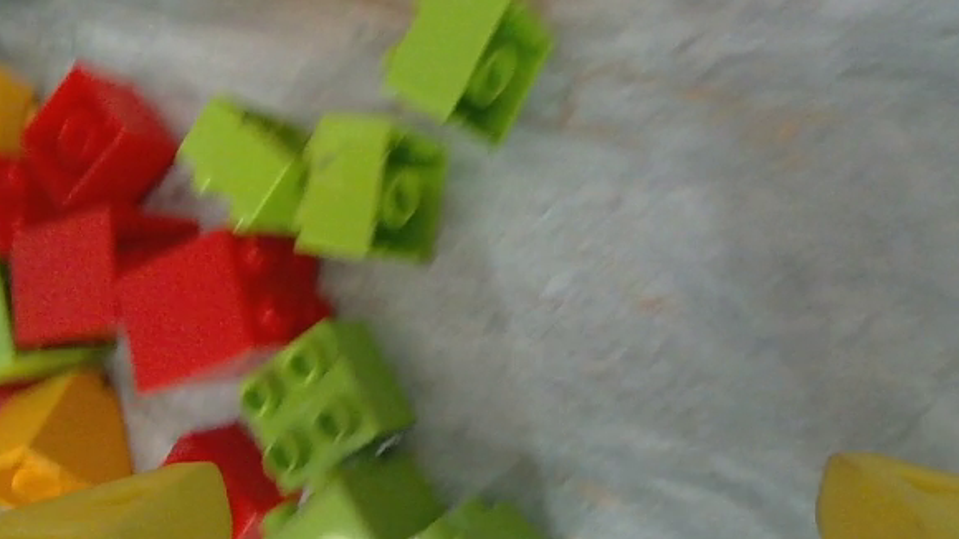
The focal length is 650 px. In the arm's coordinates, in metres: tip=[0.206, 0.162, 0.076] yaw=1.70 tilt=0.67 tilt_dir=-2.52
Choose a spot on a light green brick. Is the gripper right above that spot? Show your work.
Light green brick: pixel (376, 174)
Going straight down, the gripper lands at: (616, 428)
Gap right in the picture ≈ -0.045 m
Gap up in the picture ≈ 0.058 m
Picture right, in the arm's axes = (cos(yaw), sin(yaw)) = (cos(1.70), sin(1.70)) = (-0.129, 0.992)
Picture up, in the arm's axes = (-sin(yaw), cos(yaw)) = (-0.992, -0.129)
Move = gap right · picture right + gap up · picture up = -0.045 · (-0.129, 0.992) + 0.058 · (-0.992, -0.129) = (-0.052, -0.052) m
New position = tip + move = (0.206, 0.162) + (-0.052, -0.052) = (0.154, 0.110) m
Distance to move = √((-0.052)² + (-0.052)²) = 0.074 m
Lined up (within 0.02 m)? 0.074 ≥ 0.02, so no
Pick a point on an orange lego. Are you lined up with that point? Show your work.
Orange lego: pixel (57, 442)
Going straight down, the gripper lands at: (616, 428)
Gap right in the picture ≈ -0.155 m
Gap up in the picture ≈ -0.007 m
Picture right, in the arm's axes = (cos(yaw), sin(yaw)) = (cos(1.70), sin(1.70)) = (-0.129, 0.992)
Picture up, in the arm's axes = (-sin(yaw), cos(yaw)) = (-0.992, -0.129)
Move = gap right · picture right + gap up · picture up = -0.155 · (-0.129, 0.992) + (-0.007) · (-0.992, -0.129) = (0.027, -0.153) m
New position = tip + move = (0.206, 0.162) + (0.027, -0.153) = (0.233, 0.009) m
Distance to move = √(0.027² + (-0.153)²) = 0.155 m
Lined up (within 0.02 m)? 0.155 ≥ 0.02, so no
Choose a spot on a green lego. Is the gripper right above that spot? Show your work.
Green lego: pixel (468, 62)
Going straight down, the gripper lands at: (616, 428)
Gap right in the picture ≈ -0.022 m
Gap up in the picture ≈ 0.080 m
Picture right, in the arm's axes = (cos(yaw), sin(yaw)) = (cos(1.70), sin(1.70)) = (-0.129, 0.992)
Picture up, in the arm's axes = (-sin(yaw), cos(yaw)) = (-0.992, -0.129)
Move = gap right · picture right + gap up · picture up = -0.022 · (-0.129, 0.992) + 0.080 · (-0.992, -0.129) = (-0.077, -0.032) m
New position = tip + move = (0.206, 0.162) + (-0.077, -0.032) = (0.129, 0.130) m
Distance to move = √((-0.077)² + (-0.032)²) = 0.083 m
Lined up (within 0.02 m)? 0.083 ≥ 0.02, so no
